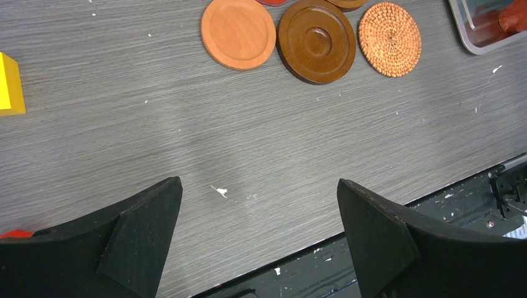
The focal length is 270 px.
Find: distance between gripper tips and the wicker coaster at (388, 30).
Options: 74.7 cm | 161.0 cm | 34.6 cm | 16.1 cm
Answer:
34.6 cm
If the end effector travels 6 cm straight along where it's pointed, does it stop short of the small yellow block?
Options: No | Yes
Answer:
Yes
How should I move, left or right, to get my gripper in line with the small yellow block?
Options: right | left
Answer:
left
